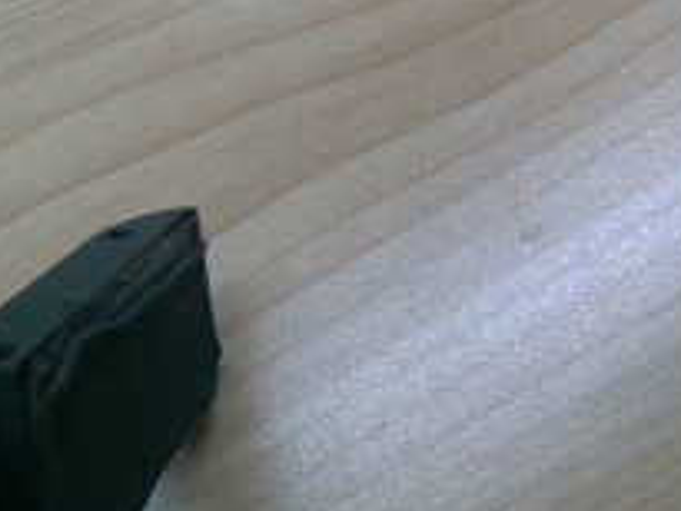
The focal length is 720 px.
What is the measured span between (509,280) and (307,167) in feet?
0.123

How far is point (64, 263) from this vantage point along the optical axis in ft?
0.269

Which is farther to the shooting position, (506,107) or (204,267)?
(506,107)

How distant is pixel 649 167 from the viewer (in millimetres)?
110

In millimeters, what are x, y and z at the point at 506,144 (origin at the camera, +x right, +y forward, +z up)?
(27, 115, 18)

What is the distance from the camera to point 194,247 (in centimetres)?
9.2

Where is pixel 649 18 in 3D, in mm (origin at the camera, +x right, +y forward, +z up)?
(55, 121, 42)

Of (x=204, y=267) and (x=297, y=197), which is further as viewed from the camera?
(x=297, y=197)

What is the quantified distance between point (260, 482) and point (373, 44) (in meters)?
0.074

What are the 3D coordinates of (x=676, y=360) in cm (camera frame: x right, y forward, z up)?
(4.8, 9.7, -1.5)

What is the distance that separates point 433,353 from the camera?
103 mm

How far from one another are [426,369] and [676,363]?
3.6cm

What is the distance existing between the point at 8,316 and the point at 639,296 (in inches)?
3.14

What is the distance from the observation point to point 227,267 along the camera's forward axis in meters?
0.114

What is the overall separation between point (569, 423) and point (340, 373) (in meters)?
0.033

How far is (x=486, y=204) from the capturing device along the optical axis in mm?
111

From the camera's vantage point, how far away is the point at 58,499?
6.7 centimetres

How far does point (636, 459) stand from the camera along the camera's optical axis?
93 millimetres

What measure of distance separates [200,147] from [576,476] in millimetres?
77

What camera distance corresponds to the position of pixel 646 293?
10.2cm
